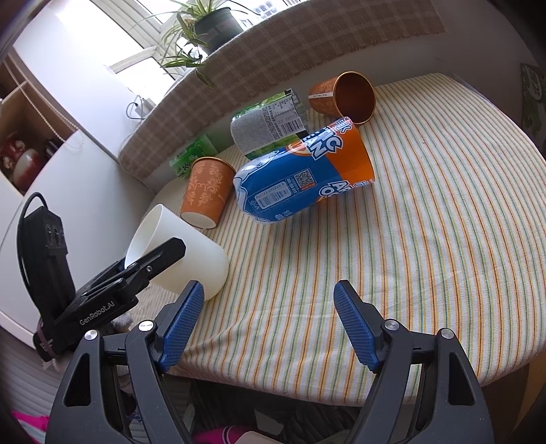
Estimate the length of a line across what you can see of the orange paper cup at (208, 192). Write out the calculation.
Actual span ≈ 5.7 cm
Edges: (187, 187), (227, 198)
Span in pixels = √((227 - 187)² + (198 - 187)²) = 41 px
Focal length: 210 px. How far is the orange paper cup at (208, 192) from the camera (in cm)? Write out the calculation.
Depth = focal length × actual span / span in pixels = 210 × 5.7 / 41 = 29.2 cm
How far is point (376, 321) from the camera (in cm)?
7.3
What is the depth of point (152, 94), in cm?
62.2
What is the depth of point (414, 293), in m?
0.111
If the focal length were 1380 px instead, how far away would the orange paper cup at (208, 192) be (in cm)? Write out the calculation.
Depth = focal length × actual span / span in pixels = 1380 × 5.7 / 41 = 191.9 cm
